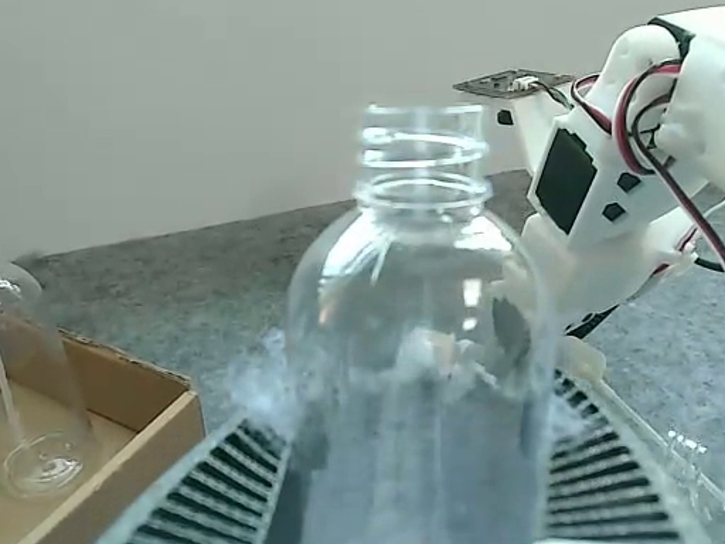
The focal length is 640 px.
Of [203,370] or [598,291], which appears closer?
[598,291]

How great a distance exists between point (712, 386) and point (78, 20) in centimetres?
38.8

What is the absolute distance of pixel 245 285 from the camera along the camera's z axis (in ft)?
1.27

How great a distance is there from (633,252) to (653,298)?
0.12 m

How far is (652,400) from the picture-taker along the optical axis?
0.29 meters

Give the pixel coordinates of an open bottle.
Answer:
(414, 318)

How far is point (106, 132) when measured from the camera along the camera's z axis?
402mm

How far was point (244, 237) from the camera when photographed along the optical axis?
437 millimetres

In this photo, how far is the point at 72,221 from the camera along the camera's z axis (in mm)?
418

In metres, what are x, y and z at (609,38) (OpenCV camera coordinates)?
(0.190, -0.179, 0.497)

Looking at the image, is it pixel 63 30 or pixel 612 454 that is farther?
pixel 63 30

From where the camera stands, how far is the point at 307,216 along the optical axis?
1.508ft

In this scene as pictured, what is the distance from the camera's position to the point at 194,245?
42.9 centimetres

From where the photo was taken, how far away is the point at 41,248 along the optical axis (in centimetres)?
41.8

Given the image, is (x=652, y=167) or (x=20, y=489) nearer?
(x=652, y=167)

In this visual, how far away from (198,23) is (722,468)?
361mm

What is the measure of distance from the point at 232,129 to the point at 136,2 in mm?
92

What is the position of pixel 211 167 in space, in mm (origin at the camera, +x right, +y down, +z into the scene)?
(-102, -70, 434)
